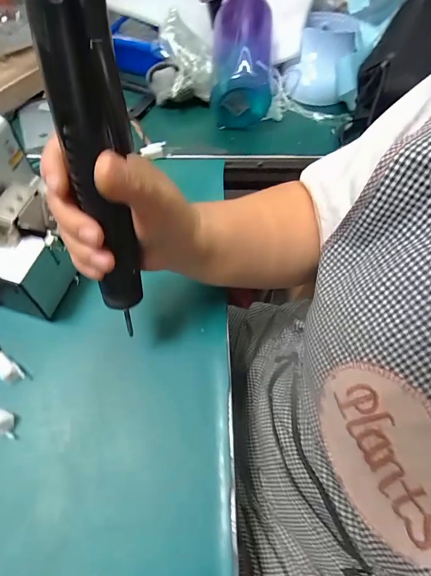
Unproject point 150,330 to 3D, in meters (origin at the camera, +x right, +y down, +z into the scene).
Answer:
(-0.071, 0.046, 0.346)

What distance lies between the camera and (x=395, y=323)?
24.1cm

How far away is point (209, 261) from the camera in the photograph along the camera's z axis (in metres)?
0.29

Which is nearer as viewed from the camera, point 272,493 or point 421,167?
point 421,167

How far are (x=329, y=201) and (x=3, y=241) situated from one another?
12.08 inches

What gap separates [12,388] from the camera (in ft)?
0.99

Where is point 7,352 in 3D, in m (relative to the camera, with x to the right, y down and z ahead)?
(-0.214, 0.066, 0.317)

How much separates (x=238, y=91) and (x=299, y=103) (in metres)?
0.13

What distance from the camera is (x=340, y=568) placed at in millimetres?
310

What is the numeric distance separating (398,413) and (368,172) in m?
0.20

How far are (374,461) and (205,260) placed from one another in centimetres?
19.2

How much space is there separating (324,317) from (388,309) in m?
0.06

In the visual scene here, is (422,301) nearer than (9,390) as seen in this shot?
Yes

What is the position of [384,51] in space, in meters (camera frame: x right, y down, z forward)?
(0.236, -0.335, 0.515)

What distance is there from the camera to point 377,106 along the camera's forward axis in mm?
500

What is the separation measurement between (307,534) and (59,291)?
1.164 ft

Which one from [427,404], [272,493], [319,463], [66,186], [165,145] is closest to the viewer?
[66,186]

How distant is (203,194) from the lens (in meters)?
0.53

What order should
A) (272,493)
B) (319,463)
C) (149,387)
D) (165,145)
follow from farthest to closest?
(165,145) → (272,493) → (149,387) → (319,463)

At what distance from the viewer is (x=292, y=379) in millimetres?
361

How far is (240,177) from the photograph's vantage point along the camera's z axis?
1.825 ft

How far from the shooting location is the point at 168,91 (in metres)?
0.52
